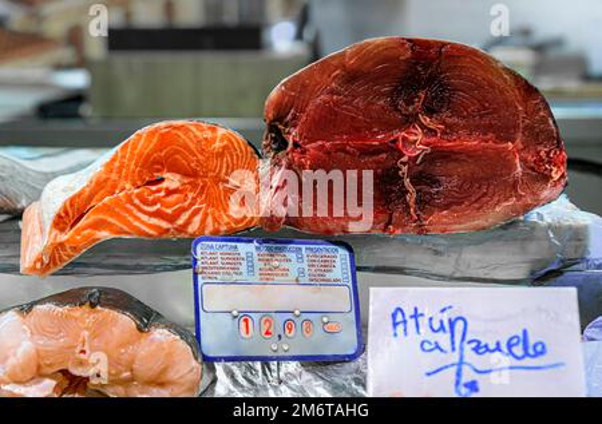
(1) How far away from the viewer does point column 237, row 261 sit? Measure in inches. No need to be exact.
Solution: Approx. 30 in.
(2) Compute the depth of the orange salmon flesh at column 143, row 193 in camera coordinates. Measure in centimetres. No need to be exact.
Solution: Approx. 76 cm.
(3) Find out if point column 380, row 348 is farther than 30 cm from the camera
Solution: Yes.
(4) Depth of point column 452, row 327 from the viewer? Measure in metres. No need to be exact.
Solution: Approx. 0.70 m.
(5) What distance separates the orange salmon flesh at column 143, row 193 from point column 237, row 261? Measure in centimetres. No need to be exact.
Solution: Approx. 8 cm.
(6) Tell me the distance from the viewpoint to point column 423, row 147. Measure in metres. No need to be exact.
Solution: Approx. 0.76 m.
